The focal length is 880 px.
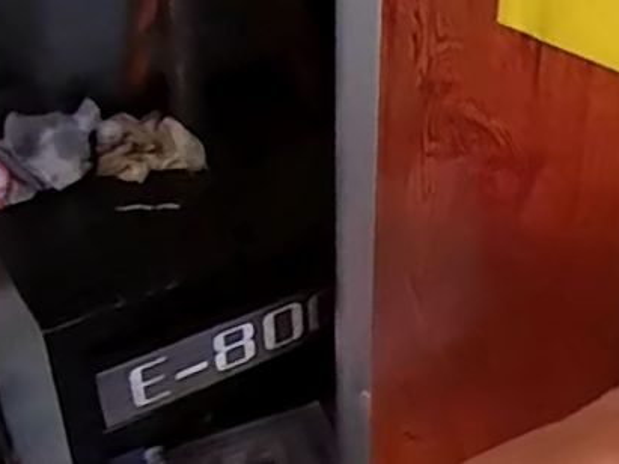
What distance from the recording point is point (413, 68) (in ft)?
1.172

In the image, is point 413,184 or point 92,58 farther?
point 92,58

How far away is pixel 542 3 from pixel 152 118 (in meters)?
0.696

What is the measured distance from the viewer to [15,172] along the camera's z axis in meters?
0.829

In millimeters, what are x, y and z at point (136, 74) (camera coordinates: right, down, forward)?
(-209, -189, 1051)

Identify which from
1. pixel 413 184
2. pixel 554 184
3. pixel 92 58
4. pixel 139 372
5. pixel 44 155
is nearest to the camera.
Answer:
pixel 554 184

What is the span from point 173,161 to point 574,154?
636 millimetres

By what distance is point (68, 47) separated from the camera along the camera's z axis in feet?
3.312

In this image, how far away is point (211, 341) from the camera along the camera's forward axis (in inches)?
29.87

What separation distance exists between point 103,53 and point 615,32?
835mm

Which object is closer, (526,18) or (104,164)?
(526,18)

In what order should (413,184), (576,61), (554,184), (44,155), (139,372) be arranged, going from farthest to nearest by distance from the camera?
(44,155)
(139,372)
(413,184)
(554,184)
(576,61)

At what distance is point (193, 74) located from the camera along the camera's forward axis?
3.486 ft

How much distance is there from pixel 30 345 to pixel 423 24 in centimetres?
129.4

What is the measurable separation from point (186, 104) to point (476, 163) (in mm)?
819

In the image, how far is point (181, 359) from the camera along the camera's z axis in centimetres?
74.9

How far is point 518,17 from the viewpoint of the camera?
293mm

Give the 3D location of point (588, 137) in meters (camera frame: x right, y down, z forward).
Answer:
(0.091, -0.031, 0.287)

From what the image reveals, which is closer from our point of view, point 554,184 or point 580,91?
point 580,91

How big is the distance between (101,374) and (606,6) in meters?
0.546

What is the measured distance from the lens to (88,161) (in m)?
0.840

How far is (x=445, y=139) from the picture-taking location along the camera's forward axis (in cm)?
35.0

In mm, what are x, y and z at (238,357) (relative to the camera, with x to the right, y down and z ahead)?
(-63, 113, 784)
